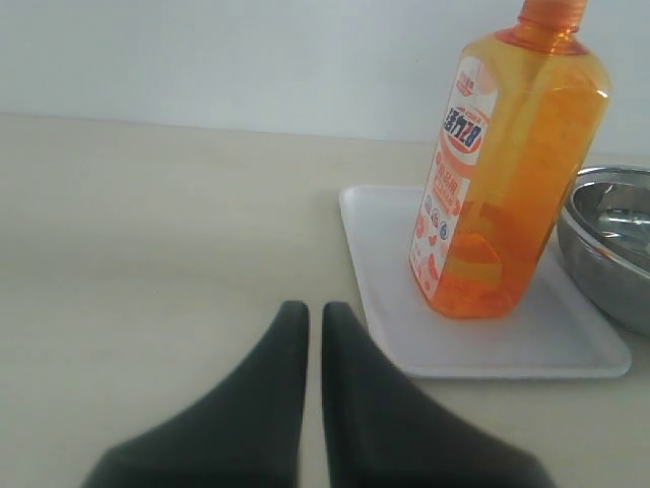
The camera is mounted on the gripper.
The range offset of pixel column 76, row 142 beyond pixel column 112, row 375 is 26.7 cm.
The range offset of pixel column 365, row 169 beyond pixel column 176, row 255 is 18.4 cm.
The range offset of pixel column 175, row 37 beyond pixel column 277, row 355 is 49.6 cm.
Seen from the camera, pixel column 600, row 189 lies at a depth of 47.4 cm.
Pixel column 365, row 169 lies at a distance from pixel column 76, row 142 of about 33.6 cm.
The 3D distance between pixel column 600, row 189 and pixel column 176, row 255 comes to 39.2 cm.
